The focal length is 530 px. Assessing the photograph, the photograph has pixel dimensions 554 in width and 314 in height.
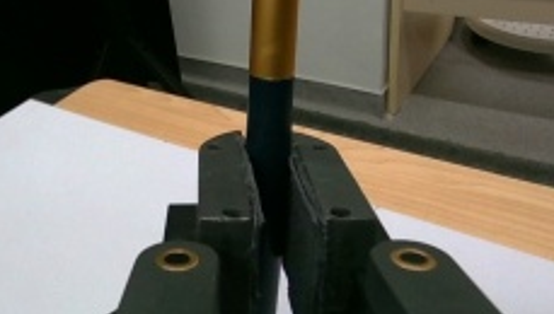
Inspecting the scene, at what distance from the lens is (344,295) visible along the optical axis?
0.082 metres

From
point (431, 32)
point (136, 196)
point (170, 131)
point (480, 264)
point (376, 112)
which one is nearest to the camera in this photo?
point (480, 264)

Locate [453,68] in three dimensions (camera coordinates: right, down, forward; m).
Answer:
(0.569, -0.289, 1.780)

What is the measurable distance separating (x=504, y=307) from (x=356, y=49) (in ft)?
4.080

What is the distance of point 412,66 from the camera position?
1.613m

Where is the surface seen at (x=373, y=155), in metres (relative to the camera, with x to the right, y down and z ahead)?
(0.081, -0.001, 0.461)

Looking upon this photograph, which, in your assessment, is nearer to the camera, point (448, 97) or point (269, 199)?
point (269, 199)

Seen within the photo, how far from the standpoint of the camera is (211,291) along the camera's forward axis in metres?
0.064

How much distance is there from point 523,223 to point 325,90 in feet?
4.102

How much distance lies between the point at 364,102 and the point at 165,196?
4.051ft

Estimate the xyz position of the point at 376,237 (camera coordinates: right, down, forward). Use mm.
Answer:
(14, 12, 80)

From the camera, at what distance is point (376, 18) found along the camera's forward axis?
1.416 m

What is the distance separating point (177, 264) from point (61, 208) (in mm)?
372

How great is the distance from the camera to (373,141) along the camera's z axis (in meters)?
1.489

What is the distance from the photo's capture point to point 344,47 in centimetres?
150.1

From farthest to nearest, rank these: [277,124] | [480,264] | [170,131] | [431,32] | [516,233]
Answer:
1. [431,32]
2. [170,131]
3. [516,233]
4. [480,264]
5. [277,124]

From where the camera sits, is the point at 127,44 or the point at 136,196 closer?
the point at 136,196

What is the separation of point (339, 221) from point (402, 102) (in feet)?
5.267

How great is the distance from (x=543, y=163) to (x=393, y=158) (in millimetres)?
1060

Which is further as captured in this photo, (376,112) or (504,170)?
(376,112)

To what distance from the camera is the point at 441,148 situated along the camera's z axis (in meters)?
1.440

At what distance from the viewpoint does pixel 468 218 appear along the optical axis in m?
0.395

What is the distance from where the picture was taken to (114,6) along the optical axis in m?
1.357
